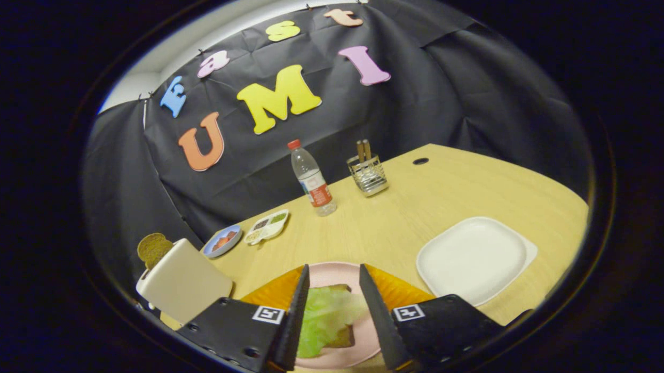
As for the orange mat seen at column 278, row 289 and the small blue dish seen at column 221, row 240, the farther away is the small blue dish.
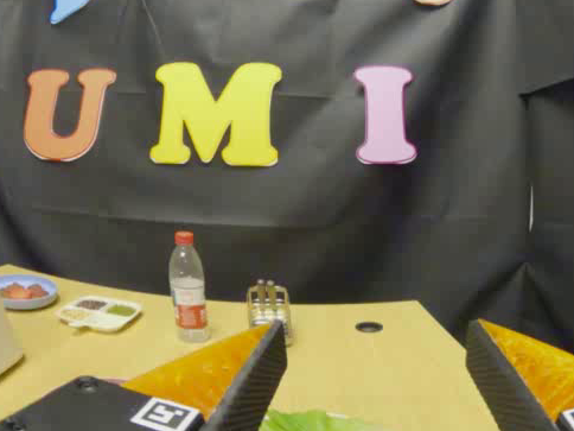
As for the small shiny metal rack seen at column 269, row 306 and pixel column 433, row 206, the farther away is pixel column 433, row 206.
